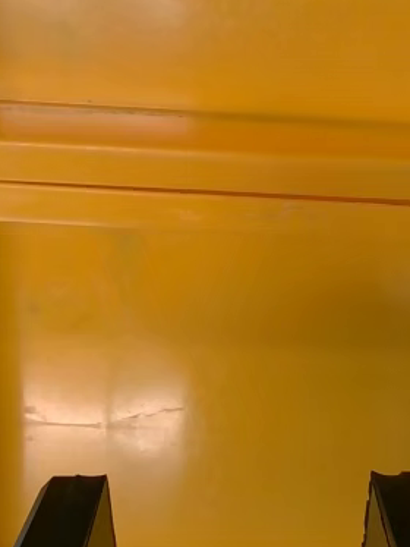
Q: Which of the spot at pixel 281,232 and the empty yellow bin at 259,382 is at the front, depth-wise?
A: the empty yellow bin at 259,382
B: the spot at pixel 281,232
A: B
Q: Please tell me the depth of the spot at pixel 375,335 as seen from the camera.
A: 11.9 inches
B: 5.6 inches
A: A
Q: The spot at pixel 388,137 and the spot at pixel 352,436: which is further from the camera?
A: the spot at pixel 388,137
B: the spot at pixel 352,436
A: B
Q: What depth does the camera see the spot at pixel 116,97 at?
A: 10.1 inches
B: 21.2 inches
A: A
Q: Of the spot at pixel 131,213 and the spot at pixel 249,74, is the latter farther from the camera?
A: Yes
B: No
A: A
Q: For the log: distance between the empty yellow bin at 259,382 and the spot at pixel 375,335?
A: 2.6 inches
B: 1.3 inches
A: A
